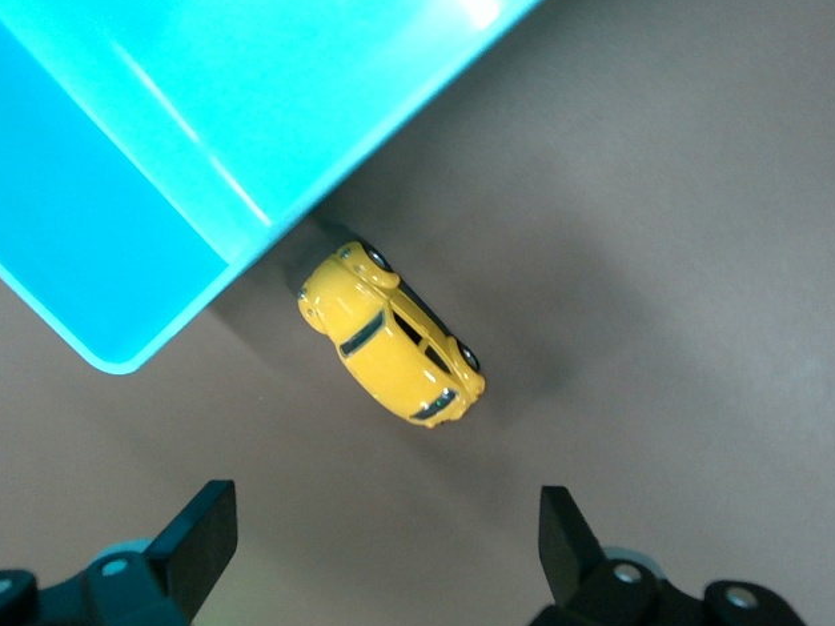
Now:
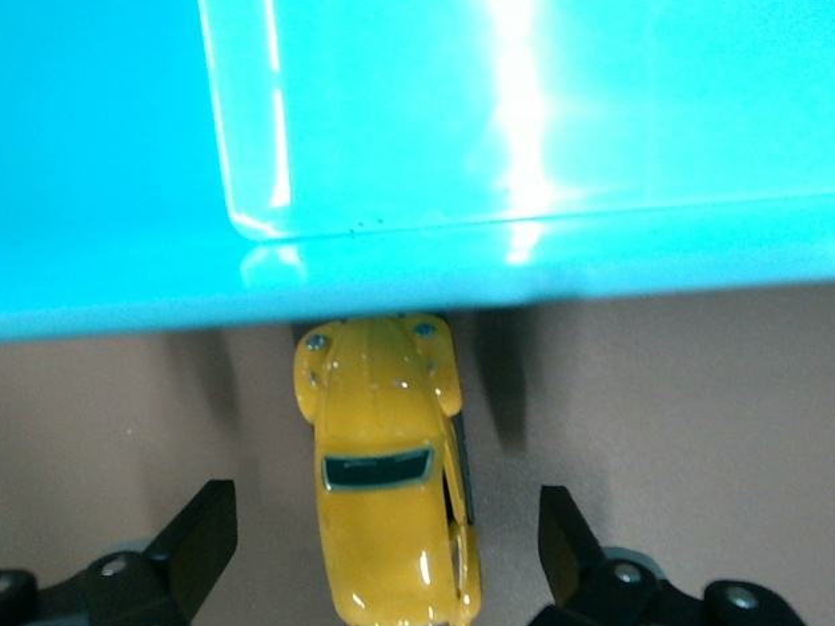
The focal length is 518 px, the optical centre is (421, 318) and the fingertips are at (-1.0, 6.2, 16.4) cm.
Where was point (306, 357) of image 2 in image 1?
[303, 304]
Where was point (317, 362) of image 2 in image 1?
[309, 303]
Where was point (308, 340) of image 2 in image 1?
[299, 295]
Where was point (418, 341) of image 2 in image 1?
[346, 261]
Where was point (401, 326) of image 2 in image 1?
[335, 259]
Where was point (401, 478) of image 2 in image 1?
[374, 331]
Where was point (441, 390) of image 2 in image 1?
[376, 276]
